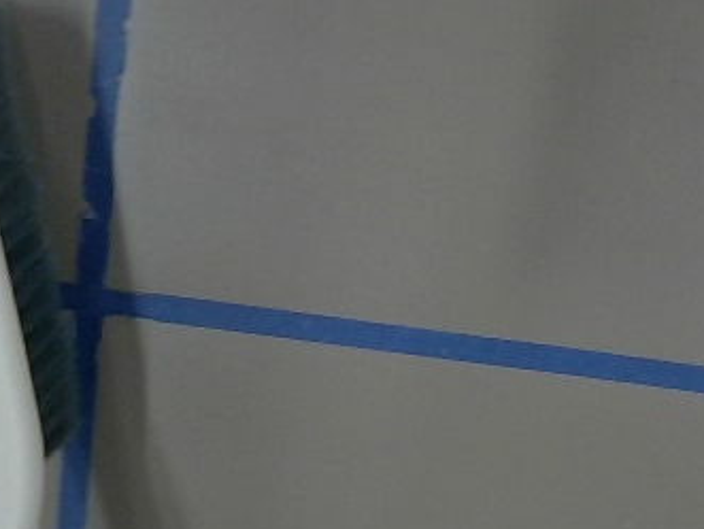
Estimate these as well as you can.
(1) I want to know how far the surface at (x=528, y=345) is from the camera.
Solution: 33.2 cm
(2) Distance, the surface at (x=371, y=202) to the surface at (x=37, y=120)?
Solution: 10.6 cm
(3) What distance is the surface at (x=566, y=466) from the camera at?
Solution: 34.7 cm
